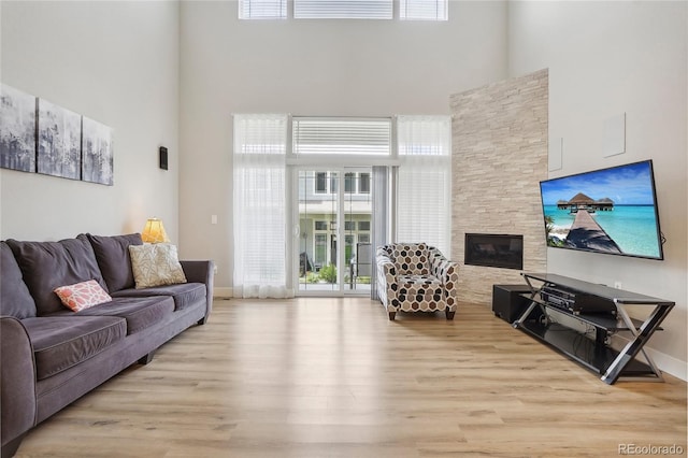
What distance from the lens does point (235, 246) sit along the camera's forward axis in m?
5.50

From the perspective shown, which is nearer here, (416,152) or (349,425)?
(349,425)

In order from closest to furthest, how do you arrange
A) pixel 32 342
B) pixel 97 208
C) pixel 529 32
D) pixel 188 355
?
pixel 32 342 < pixel 188 355 < pixel 97 208 < pixel 529 32

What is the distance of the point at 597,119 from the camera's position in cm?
363

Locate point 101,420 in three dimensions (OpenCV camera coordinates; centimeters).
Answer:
(-148, 117, 212)

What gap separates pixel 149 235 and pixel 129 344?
202 centimetres

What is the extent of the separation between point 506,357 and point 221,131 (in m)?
5.00

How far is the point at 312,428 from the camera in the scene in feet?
6.75

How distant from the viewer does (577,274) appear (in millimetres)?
3908

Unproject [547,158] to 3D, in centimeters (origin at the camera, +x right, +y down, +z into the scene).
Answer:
(266, -92, 454)

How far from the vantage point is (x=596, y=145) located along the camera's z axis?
143 inches

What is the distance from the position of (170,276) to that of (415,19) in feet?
17.1

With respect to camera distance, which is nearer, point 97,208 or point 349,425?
point 349,425

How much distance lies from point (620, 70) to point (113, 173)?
543cm

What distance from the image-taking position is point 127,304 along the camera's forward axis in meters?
2.88

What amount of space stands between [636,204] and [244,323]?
13.2 ft

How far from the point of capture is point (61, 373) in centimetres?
204

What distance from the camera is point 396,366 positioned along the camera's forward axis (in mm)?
2941

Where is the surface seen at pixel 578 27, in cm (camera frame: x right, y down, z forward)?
(264, -227, 392)

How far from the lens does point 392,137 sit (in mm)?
5594

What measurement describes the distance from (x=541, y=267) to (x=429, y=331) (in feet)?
6.31

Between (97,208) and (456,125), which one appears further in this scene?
(456,125)

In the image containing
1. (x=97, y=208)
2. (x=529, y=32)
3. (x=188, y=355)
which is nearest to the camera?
(x=188, y=355)
